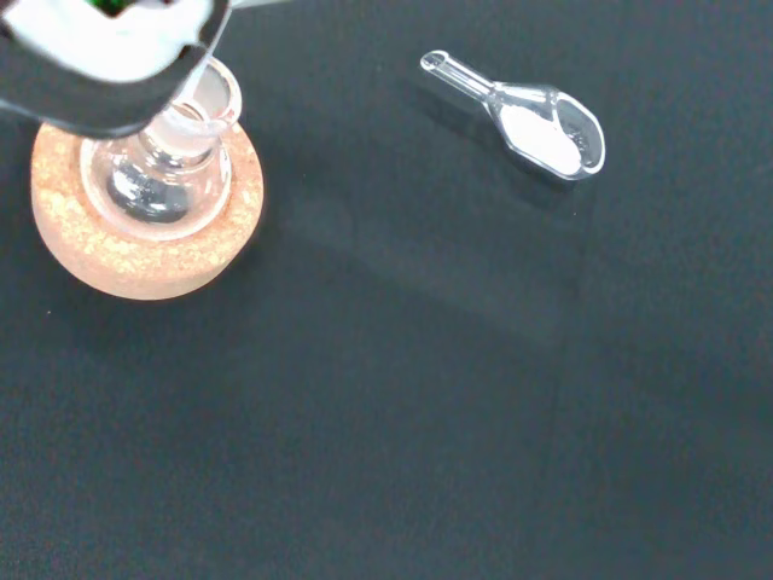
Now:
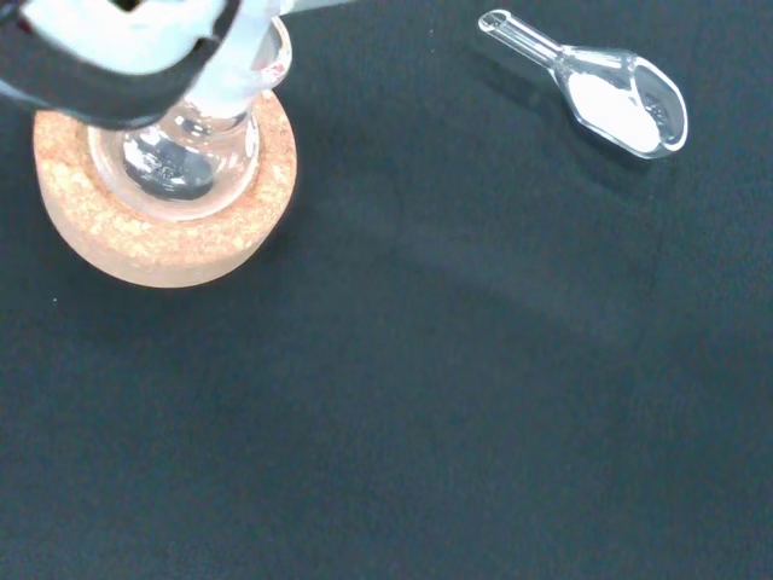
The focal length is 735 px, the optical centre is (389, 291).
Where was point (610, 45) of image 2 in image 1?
[536, 81]
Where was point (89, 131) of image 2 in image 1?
[81, 162]
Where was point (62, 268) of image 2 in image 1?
[54, 285]
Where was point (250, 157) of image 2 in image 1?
[223, 184]
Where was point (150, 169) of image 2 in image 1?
[135, 197]
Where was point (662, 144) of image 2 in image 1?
[582, 168]
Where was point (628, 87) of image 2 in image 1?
[551, 118]
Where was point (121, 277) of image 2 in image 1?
[109, 291]
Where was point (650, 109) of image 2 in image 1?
[572, 136]
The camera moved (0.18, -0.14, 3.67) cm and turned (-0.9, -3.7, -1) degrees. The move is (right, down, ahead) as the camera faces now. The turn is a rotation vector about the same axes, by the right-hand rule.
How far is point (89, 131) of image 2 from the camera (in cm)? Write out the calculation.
In image 1: (81, 162)
Lens distortion: small
Without the rotation = (81, 162) rotated by (0.9, 3.7, 1) degrees = (137, 149)
Shift in x = 137 - 89 = 48 px
Pixels from centre = 137 - 389 = -252 px
Depth = (focal length * move right - pixels from centre * move ahead) / shift = (735 * 0.18 - (-252) * 3.67) / 48 = (132.3 - (-924.84)) / 48 = 1057.14 / 48 = 22.0 cm
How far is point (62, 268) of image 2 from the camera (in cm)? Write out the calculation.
In image 1: (54, 285)
Lens distortion: small
Without the rotation = (54, 285) rotated by (0.9, 3.7, 1) degrees = (110, 268)
Shift in x = 110 - 62 = 48 px
Pixels from centre = 110 - 389 = -279 px
Depth = (focal length * move right - pixels from centre * move ahead) / shift = (735 * 0.18 - (-279) * 3.67) / 48 = (132.3 - (-1023.93)) / 48 = 1156.23 / 48 = 24.1 cm
